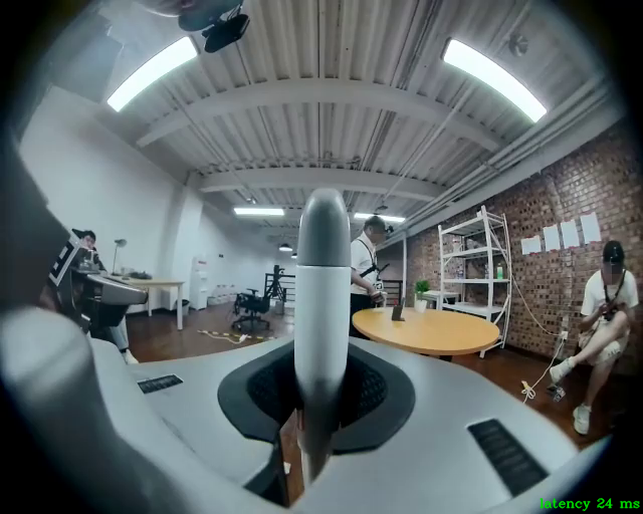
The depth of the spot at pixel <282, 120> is 198 centimetres.
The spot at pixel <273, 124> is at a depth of 205 centimetres.
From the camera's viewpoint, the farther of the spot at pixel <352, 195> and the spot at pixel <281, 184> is the spot at pixel <352, 195>.
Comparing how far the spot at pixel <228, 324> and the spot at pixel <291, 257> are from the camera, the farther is the spot at pixel <291, 257>.
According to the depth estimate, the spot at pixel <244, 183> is 320 centimetres from the camera.
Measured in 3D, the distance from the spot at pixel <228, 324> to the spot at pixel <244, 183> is 330 centimetres.
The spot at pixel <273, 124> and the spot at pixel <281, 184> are 135 centimetres apart.
